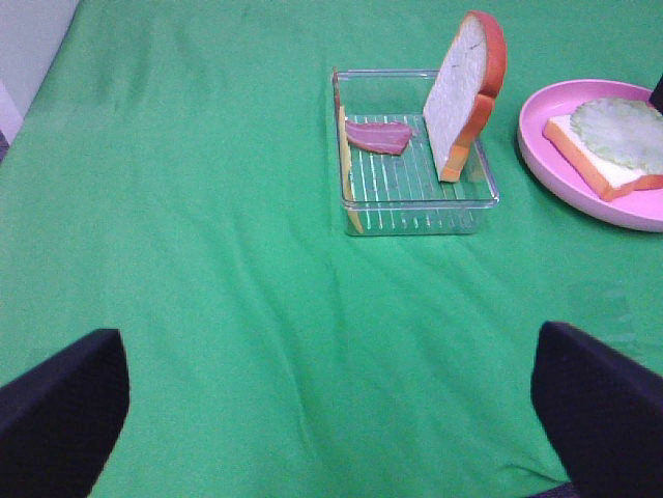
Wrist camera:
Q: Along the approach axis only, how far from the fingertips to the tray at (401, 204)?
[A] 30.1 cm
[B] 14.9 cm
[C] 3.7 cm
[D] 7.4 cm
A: [A]
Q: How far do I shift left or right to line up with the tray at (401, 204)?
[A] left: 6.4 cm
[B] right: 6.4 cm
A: [B]
